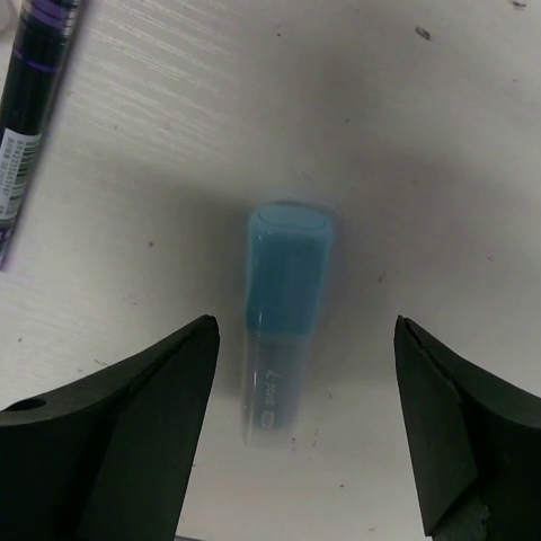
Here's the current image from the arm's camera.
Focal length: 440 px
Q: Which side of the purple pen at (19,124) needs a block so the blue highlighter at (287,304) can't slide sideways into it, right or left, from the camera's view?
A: right
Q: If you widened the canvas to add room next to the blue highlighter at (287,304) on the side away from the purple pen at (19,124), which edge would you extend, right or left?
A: right
